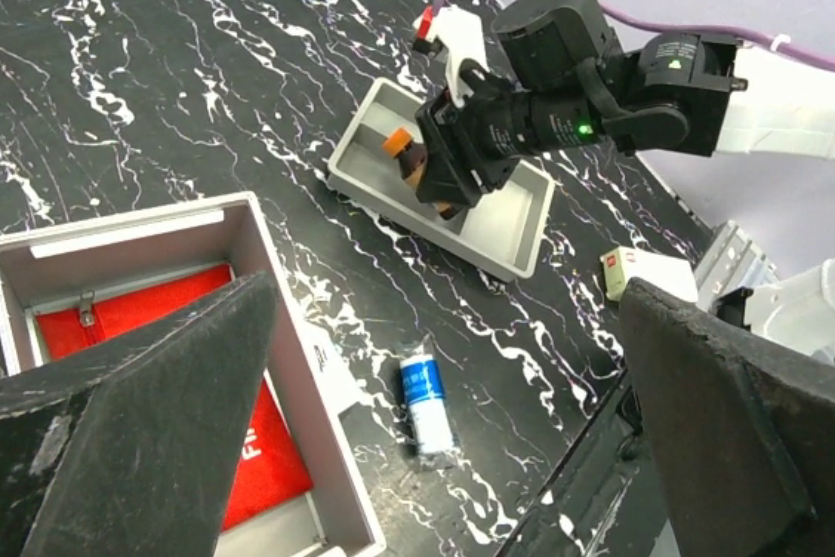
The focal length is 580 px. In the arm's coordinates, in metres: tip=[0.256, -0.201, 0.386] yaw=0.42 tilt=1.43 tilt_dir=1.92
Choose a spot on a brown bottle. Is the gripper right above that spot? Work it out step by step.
Brown bottle: at (400, 147)
Spot straight below the gripper: (226, 466)
Gap right in the picture ≈ 0.095 m
Gap up in the picture ≈ 0.285 m
Picture right, in the arm's axes = (cos(yaw), sin(yaw)) = (cos(0.42), sin(0.42)) = (0.913, 0.408)
Picture up, in the arm's axes = (-sin(yaw), cos(yaw)) = (-0.408, 0.913)
Move = gap right · picture right + gap up · picture up = 0.095 · (0.913, 0.408) + 0.285 · (-0.408, 0.913) = (-0.030, 0.299) m
New position = tip + move = (0.256, -0.201) + (-0.030, 0.299) = (0.226, 0.098) m
Length of the move = √((-0.030)² + 0.299²) = 0.301 m
Lined up (within 0.02 m)? 0.301 ≥ 0.02, so no
